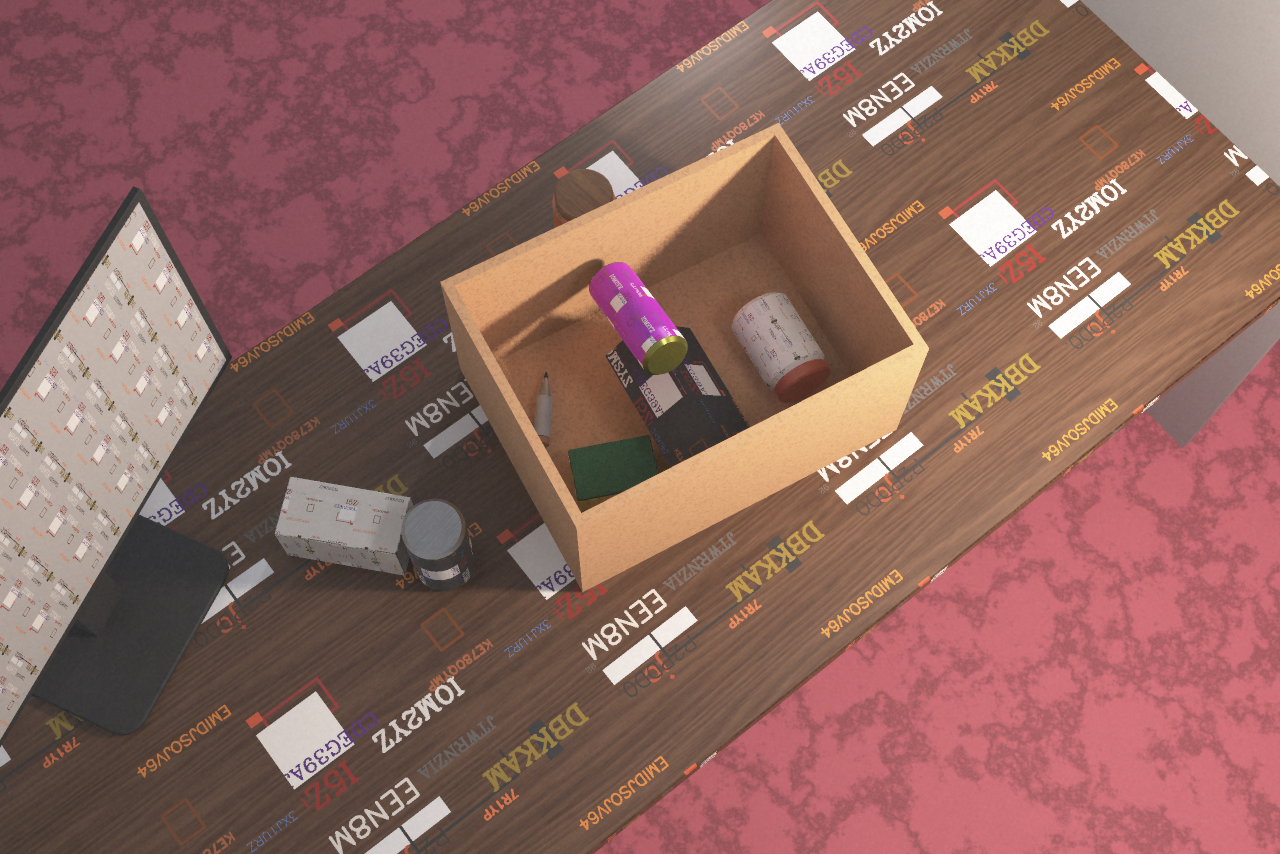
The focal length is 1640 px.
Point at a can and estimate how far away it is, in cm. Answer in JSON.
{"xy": [438, 544], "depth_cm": 167.2}
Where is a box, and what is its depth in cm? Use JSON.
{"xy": [344, 525], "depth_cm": 172.8}
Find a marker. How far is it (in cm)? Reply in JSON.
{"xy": [543, 412], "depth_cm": 183.6}
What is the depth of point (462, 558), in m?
1.71
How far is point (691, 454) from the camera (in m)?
1.74
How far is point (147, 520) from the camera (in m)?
1.80
